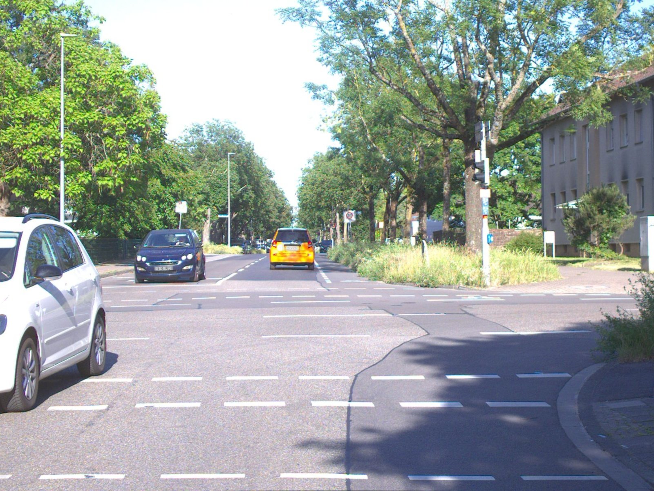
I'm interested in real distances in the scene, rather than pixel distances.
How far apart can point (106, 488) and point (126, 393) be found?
14.8 ft

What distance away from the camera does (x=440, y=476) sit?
8.47m

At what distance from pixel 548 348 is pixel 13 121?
4154 cm

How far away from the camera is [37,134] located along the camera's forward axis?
167 feet

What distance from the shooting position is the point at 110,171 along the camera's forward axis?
53.1 metres

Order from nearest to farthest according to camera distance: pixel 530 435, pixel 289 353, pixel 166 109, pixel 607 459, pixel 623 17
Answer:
pixel 607 459 < pixel 530 435 < pixel 289 353 < pixel 623 17 < pixel 166 109

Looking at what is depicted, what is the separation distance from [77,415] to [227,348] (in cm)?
578

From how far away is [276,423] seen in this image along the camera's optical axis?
10.5m

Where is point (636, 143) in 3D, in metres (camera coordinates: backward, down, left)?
(-59.20, -4.26, -13.07)

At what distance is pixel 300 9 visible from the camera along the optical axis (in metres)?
38.8

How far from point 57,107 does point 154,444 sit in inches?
1705

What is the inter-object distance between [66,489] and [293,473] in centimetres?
137

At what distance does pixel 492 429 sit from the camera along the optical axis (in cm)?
1031

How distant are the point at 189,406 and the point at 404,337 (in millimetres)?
7476

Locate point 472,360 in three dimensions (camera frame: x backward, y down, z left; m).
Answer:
(-15.01, 1.22, -1.56)

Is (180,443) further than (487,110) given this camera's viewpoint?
No

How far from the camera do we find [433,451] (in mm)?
9222

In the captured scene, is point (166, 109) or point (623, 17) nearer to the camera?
point (623, 17)

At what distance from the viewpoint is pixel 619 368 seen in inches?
545

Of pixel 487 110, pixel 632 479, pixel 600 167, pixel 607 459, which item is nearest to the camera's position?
pixel 632 479

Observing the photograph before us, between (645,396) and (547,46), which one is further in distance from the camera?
(547,46)

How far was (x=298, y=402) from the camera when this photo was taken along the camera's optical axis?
456 inches

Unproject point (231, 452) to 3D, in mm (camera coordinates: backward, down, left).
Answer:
(-9156, 1343, 621)
